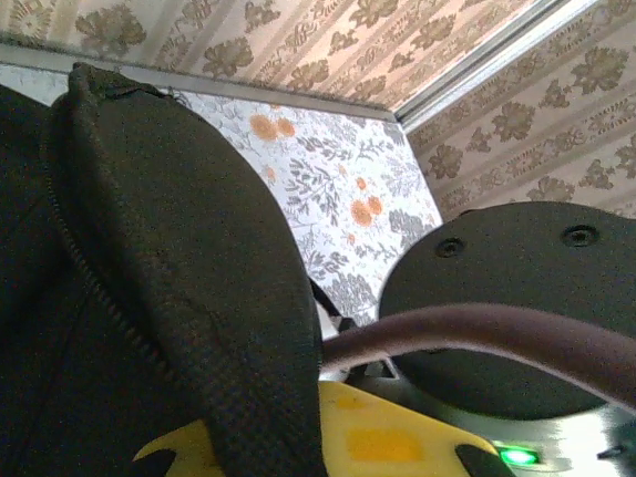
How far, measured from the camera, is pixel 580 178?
669mm

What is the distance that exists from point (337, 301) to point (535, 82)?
0.495 metres

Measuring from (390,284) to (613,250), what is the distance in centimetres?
4.6

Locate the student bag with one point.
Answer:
(149,308)

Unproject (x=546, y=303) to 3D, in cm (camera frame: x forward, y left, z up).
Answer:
(8.3, -4.4, -1.3)

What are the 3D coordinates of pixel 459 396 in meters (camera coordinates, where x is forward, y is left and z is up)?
(0.079, -0.026, -0.029)

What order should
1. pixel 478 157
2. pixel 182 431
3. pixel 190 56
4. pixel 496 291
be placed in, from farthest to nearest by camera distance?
1. pixel 478 157
2. pixel 190 56
3. pixel 496 291
4. pixel 182 431

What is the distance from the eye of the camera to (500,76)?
2.420 feet

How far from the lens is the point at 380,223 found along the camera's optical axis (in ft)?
2.112

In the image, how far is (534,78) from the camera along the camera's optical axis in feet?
2.298

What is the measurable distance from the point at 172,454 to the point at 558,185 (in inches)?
29.72

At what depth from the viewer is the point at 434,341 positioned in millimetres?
77

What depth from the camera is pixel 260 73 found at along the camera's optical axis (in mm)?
586

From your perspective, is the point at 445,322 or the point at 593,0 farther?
the point at 593,0

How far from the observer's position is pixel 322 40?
1.865 feet

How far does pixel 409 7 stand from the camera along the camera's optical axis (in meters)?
0.566

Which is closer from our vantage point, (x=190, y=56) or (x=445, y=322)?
(x=445, y=322)

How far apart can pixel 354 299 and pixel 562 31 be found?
52.9 cm
